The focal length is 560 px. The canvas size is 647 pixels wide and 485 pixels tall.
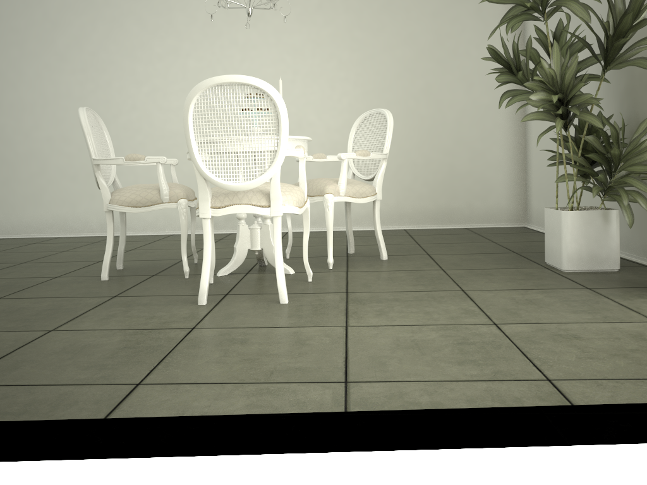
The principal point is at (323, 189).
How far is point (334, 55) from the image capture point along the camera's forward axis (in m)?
5.74

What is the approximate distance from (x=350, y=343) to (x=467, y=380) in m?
0.50

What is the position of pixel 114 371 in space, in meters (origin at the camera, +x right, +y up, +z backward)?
(-0.67, -0.58, -1.77)

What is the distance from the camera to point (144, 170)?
5866 mm

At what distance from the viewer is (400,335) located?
2082mm

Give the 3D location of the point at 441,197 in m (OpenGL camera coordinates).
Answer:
(1.21, -0.08, -5.74)

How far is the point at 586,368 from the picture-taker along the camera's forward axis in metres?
1.69

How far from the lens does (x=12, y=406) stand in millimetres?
1523

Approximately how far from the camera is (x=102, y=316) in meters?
2.48

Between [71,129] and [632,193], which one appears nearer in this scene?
[632,193]

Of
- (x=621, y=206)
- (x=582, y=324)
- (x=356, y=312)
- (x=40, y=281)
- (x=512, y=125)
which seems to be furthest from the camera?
(x=512, y=125)

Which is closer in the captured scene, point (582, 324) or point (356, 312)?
point (582, 324)

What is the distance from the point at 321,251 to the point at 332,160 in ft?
2.40

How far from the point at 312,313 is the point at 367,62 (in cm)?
381

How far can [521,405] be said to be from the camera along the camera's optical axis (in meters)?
1.44

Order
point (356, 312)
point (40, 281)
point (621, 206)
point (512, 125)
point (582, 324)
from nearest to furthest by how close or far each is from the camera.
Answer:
point (582, 324) < point (356, 312) < point (621, 206) < point (40, 281) < point (512, 125)

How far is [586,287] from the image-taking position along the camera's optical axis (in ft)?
9.22

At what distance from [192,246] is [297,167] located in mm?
2135

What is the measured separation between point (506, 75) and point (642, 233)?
1313mm

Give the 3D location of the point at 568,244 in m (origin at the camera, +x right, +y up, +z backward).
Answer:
(1.41, -0.31, -3.20)

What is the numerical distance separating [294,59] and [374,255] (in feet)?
8.52

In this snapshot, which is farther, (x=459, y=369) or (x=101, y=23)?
(x=101, y=23)

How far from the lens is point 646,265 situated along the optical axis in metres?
3.35
